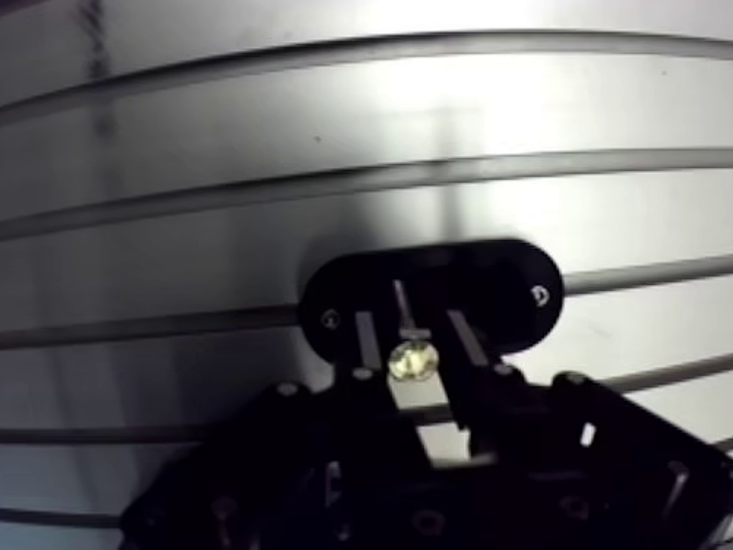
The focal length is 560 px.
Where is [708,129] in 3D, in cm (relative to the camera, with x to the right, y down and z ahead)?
(15.6, -6.5, 21.3)

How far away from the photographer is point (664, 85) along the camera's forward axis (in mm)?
208

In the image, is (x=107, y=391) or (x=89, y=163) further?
(x=107, y=391)

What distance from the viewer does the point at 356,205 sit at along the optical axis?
21.3cm

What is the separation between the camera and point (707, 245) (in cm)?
22.4

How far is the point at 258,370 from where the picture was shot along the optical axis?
22.5cm

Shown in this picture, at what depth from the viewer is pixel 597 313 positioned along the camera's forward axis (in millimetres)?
228

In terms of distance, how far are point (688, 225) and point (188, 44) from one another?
0.22 m

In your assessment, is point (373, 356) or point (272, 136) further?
point (272, 136)

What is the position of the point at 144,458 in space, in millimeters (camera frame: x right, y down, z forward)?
(-100, 84, 232)

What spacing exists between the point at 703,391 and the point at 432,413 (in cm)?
14.1

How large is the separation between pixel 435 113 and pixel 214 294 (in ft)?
0.36

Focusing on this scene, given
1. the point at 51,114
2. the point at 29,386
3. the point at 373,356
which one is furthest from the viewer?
the point at 29,386

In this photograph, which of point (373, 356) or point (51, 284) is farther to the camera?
point (51, 284)

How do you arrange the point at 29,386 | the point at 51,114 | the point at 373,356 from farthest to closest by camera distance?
1. the point at 29,386
2. the point at 51,114
3. the point at 373,356

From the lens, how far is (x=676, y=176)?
0.711ft

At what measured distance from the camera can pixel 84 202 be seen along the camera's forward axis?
206 millimetres

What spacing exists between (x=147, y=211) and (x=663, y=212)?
21.8 centimetres

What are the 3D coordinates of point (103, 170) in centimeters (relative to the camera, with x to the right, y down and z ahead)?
(-10.4, -4.2, 20.3)

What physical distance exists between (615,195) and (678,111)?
1.98 inches

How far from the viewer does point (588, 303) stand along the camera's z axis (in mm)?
226

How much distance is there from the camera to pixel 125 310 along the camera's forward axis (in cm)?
21.6

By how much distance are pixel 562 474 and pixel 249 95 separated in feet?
0.56
